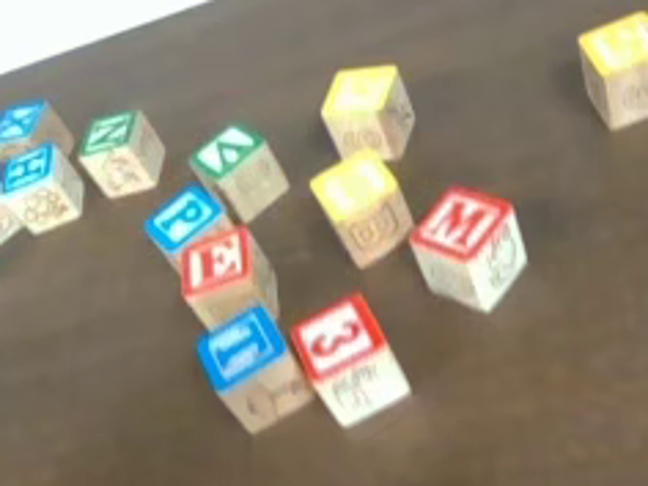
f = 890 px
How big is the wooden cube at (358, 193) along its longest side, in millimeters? 42
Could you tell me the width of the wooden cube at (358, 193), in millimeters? 29
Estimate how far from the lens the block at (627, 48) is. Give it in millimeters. 367
